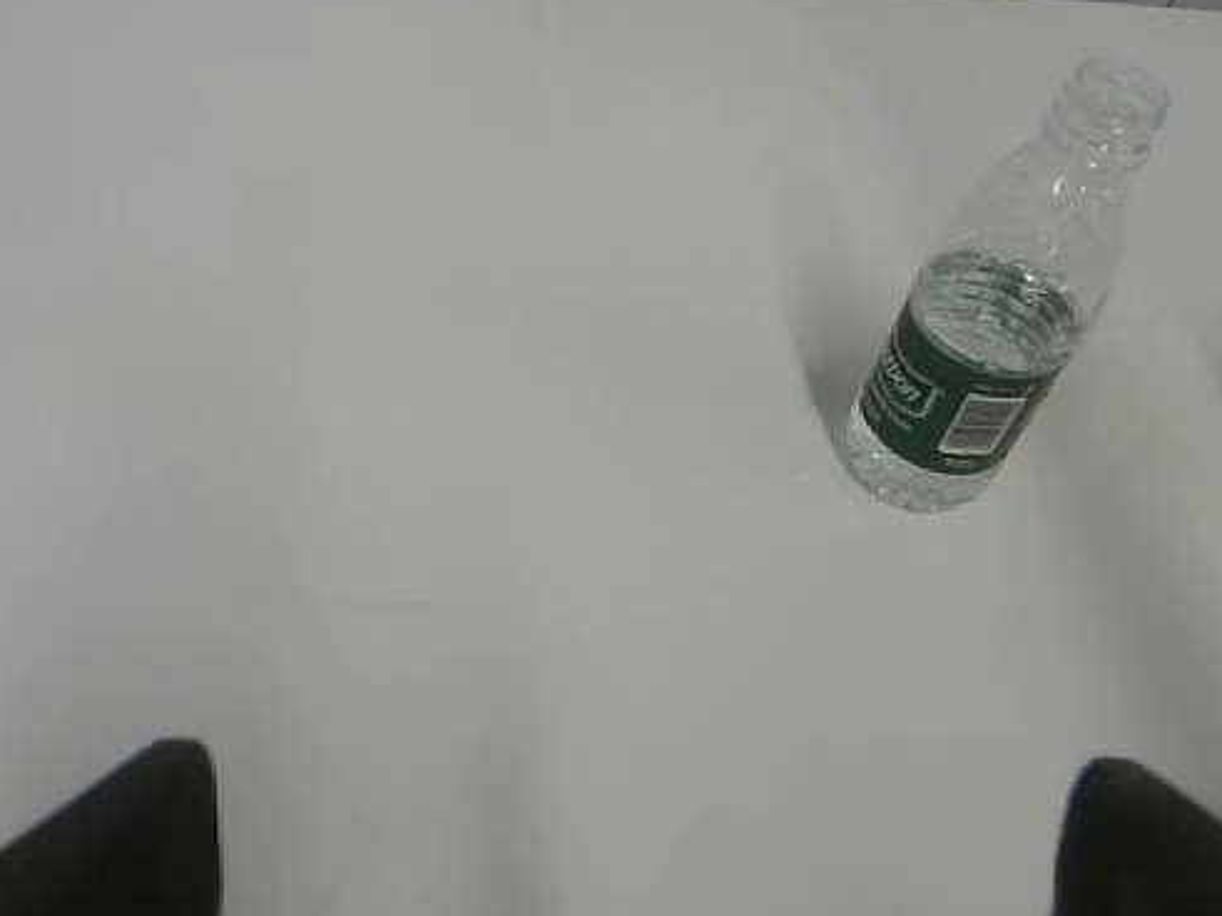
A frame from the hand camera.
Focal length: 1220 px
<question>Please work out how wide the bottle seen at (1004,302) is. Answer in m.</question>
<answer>0.051 metres, roughly.</answer>
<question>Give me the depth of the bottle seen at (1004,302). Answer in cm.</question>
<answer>Looks like 38.9 centimetres.</answer>
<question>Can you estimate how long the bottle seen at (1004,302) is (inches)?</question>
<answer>About 6.5 inches.</answer>
